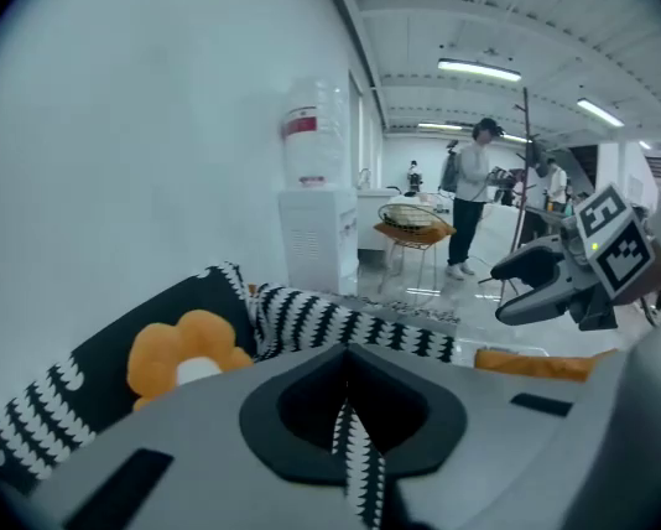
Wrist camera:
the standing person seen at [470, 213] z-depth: 147 centimeters
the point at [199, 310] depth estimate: 42 centimeters
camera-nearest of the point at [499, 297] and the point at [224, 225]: the point at [224, 225]
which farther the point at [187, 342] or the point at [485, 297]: the point at [485, 297]
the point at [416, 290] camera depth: 158 centimeters
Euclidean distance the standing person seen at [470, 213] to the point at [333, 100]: 158 centimeters
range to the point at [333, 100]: 65 centimeters
